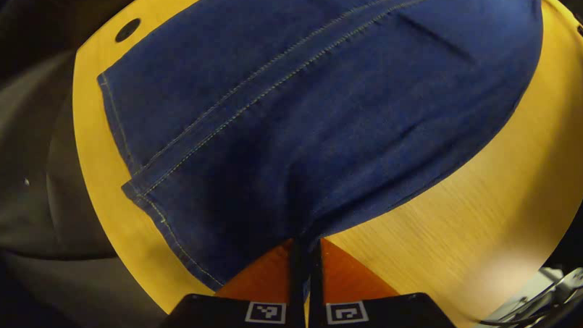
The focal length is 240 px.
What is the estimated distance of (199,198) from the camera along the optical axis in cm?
16.4

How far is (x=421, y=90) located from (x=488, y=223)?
14.0 cm

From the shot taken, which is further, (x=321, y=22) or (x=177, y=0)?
(x=177, y=0)

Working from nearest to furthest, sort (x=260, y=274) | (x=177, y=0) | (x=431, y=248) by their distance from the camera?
(x=260, y=274)
(x=431, y=248)
(x=177, y=0)

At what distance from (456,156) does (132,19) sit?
0.472 metres

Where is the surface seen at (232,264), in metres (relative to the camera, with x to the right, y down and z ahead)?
(-0.044, 0.086, 0.154)

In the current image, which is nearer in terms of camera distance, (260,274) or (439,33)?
(260,274)

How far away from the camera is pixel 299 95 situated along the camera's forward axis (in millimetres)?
164

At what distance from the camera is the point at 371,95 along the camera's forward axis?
15.7cm

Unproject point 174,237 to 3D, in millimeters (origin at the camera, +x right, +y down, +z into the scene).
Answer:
(-96, 71, 164)

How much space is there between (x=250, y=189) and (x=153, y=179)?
3.54 inches

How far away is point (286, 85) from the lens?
167mm

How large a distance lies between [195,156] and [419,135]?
0.555 feet

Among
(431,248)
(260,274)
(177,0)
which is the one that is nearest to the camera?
(260,274)

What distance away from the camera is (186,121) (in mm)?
175

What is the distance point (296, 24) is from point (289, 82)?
74 mm

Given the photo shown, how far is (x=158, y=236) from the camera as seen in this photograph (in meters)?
0.170

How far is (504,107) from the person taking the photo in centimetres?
14.0

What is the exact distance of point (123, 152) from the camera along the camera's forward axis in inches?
7.31

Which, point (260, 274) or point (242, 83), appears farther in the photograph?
point (242, 83)

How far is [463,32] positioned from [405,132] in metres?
0.157

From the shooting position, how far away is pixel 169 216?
0.166 meters

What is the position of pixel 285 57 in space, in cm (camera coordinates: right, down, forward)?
(-0.6, -9.8, 17.1)
